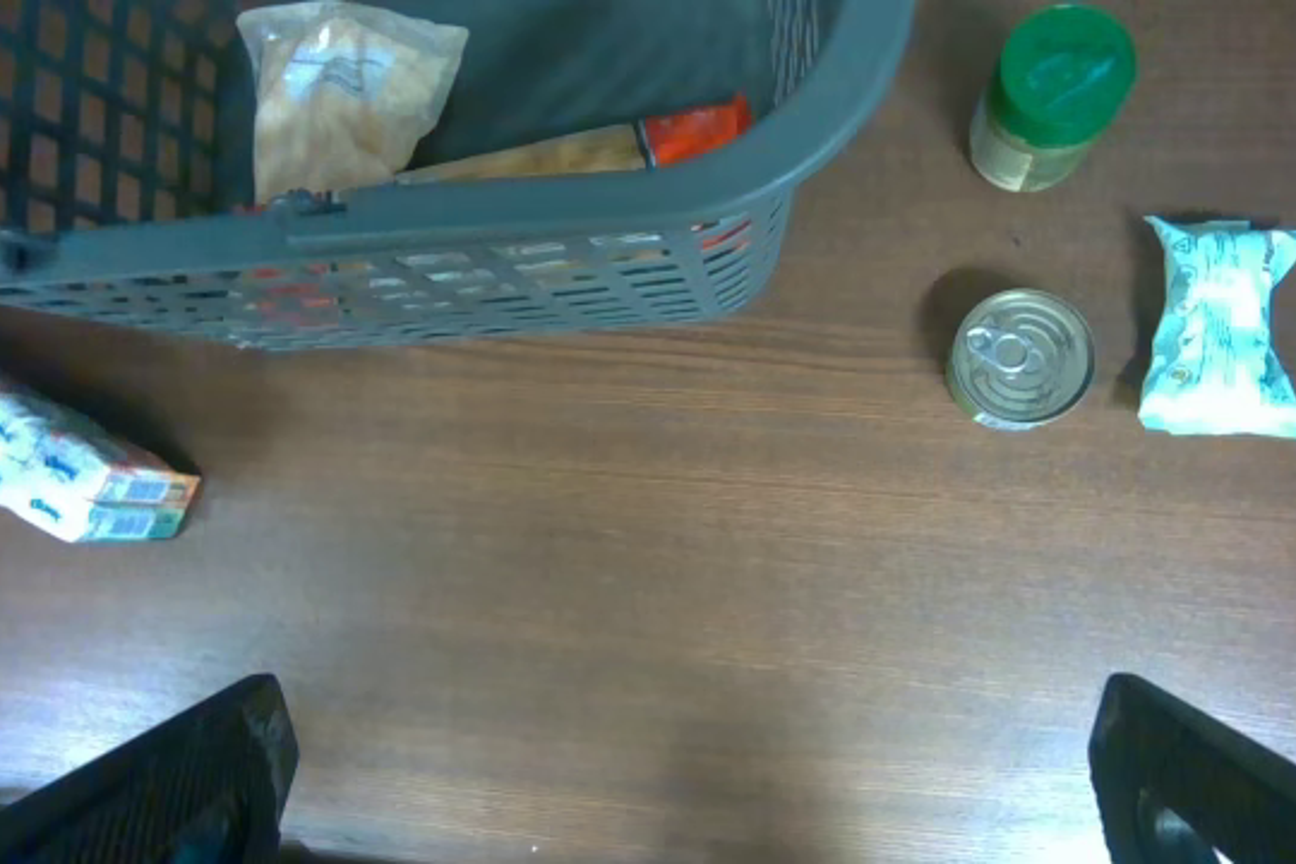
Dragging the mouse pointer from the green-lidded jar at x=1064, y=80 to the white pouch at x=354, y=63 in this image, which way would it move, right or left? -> Left
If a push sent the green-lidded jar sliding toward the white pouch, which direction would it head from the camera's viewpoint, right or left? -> Left
